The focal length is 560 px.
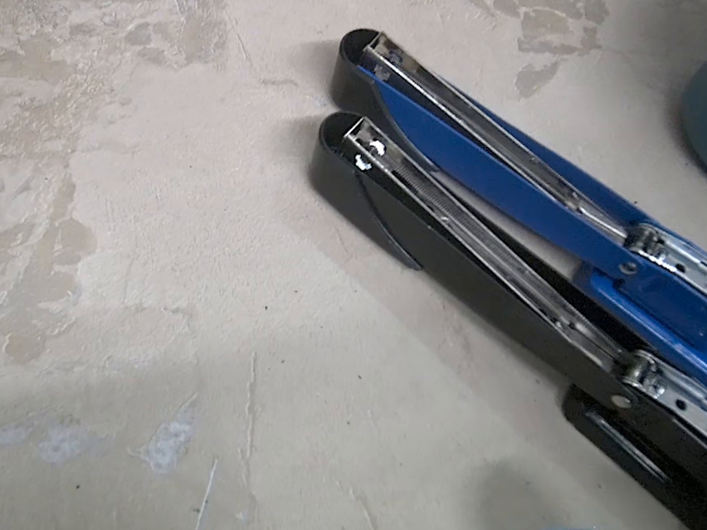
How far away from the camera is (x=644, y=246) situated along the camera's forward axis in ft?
0.840

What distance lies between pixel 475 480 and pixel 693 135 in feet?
0.669

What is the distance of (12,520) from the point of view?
0.161 metres

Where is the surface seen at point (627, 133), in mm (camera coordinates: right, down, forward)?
(130, -61, 320)

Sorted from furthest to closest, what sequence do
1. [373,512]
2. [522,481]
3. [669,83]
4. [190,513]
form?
[669,83] > [522,481] > [373,512] > [190,513]

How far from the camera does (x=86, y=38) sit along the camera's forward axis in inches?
9.56

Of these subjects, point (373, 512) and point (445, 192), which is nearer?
point (373, 512)

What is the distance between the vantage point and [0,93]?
0.218 m

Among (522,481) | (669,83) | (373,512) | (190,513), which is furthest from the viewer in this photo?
(669,83)

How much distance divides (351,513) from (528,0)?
0.275 metres

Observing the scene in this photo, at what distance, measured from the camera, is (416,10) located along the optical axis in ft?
1.027

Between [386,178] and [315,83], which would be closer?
[386,178]

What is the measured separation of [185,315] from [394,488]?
0.317 ft

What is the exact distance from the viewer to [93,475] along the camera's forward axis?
17.5 centimetres

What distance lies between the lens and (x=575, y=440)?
240 millimetres

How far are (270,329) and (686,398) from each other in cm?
14.9

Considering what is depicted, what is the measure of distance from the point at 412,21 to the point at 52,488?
26.8 centimetres

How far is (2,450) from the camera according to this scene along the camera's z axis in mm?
167

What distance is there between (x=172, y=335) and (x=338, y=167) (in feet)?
0.298

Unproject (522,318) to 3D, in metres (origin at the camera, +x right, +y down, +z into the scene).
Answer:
(0.059, 0.019, 0.229)

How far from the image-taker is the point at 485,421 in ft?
0.759

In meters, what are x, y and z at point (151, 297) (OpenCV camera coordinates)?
(-0.079, 0.012, 0.205)

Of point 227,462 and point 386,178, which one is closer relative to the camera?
point 227,462
